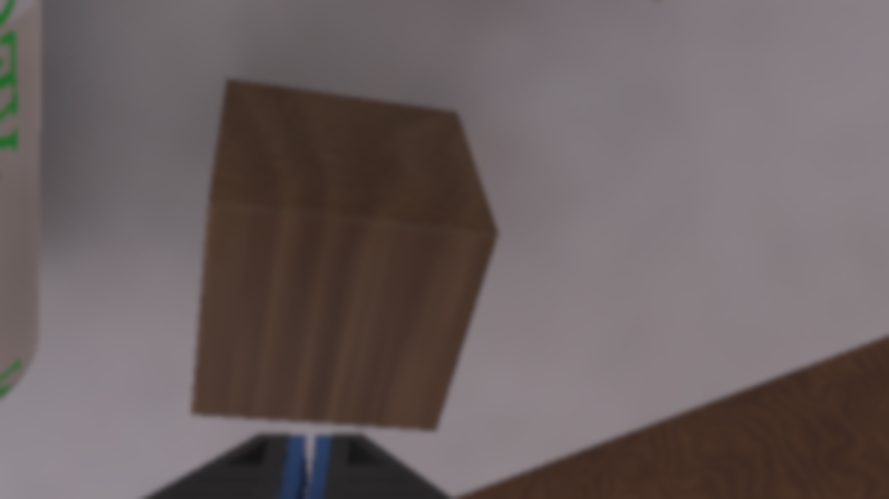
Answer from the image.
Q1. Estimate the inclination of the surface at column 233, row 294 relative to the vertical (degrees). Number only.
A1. 90

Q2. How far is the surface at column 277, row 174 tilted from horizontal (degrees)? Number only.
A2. 90

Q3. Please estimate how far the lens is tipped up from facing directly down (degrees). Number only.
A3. 36

